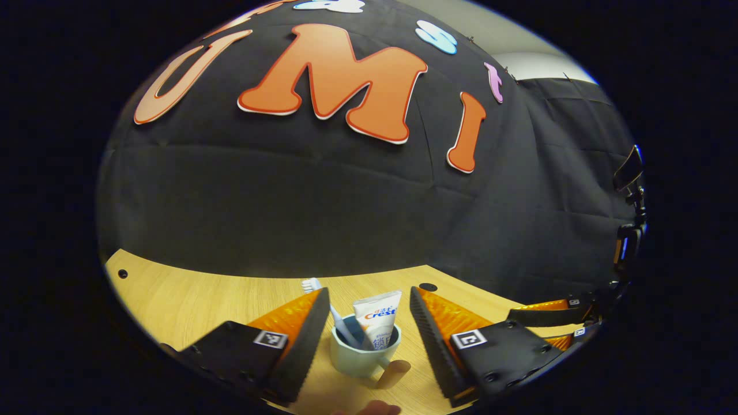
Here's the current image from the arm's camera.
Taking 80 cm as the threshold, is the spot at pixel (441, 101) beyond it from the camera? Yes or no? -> no
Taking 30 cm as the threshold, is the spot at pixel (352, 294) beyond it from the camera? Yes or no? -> yes
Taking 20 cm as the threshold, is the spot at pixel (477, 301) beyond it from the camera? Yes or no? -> yes
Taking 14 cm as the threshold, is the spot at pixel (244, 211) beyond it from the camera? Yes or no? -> yes
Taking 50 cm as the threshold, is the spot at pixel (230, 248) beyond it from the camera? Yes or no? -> no
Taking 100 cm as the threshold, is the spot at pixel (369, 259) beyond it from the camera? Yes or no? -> no
